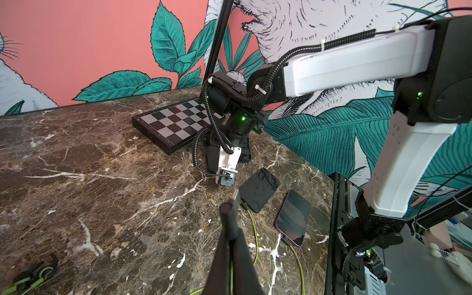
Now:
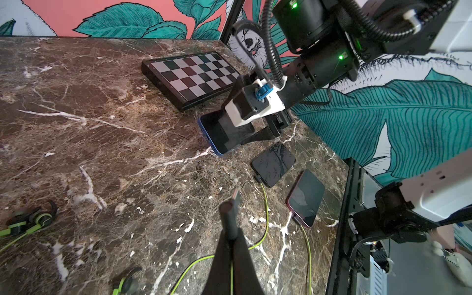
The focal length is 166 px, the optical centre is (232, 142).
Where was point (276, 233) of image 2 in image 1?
[266, 257]
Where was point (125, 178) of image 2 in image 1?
[120, 224]
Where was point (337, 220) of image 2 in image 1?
[327, 236]
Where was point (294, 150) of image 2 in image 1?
[279, 174]
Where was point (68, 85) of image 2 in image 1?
[68, 147]
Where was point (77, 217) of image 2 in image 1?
[76, 267]
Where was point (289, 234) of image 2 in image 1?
[280, 256]
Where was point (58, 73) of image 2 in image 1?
[60, 138]
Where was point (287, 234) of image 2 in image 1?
[277, 256]
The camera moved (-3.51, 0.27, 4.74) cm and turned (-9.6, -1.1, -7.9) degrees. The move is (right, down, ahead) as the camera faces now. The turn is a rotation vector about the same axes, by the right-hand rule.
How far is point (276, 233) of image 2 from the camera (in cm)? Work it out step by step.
Same point in image 1: (266, 257)
Lens distortion: small, but non-square pixels can throw off triangulation
Depth ~ 32.1 cm
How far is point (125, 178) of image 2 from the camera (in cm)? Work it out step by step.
Same point in image 1: (120, 224)
Lens distortion: small, but non-square pixels can throw off triangulation
Depth ~ 25.8 cm
